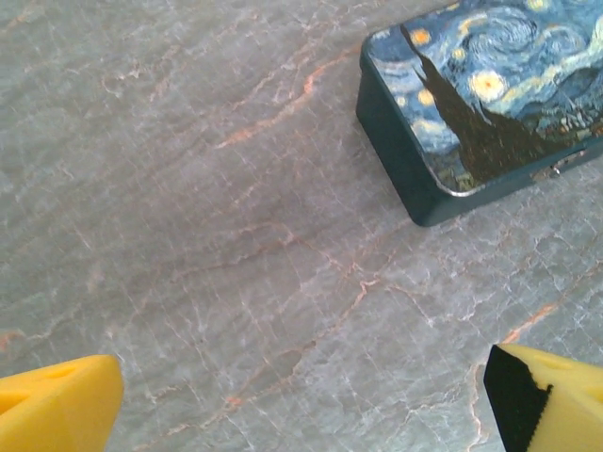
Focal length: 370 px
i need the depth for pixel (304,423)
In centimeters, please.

Roughly 25.1 cm

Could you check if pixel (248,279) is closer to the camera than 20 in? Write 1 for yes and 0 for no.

1

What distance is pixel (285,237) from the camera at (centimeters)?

Roughly 29.0 cm

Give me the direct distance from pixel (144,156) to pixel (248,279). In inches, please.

Roughly 5.6 in

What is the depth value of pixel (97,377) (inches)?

Roughly 3.4 in

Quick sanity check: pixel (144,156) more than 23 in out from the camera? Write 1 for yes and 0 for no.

0

